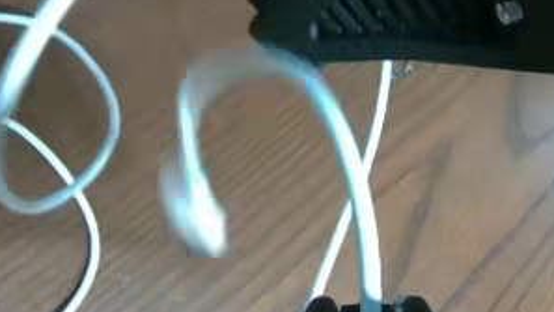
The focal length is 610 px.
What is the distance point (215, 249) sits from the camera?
0.250 m

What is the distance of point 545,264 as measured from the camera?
1.072ft

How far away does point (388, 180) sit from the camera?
0.954 ft

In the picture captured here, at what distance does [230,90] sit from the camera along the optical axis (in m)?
0.264

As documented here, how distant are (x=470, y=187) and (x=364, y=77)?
0.273 ft

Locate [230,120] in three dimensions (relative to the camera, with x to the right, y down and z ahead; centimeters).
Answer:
(-1.9, -1.5, 26.2)

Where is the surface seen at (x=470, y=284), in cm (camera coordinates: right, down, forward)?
(9.9, 6.5, 30.1)

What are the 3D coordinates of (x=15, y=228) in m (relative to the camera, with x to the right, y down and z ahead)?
(-0.087, 0.024, 0.222)

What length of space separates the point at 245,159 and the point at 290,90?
39 millimetres

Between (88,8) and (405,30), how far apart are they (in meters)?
0.154

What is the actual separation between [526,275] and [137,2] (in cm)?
24.0

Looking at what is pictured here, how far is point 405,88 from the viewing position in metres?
0.306

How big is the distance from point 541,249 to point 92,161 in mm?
240

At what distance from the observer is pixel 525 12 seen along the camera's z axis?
11.6cm

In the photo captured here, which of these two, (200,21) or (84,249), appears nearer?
(84,249)

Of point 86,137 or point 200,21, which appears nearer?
point 86,137

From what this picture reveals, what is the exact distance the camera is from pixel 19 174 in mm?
225

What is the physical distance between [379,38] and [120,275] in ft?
0.471

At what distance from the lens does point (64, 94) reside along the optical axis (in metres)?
0.236

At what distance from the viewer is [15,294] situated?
0.219 m
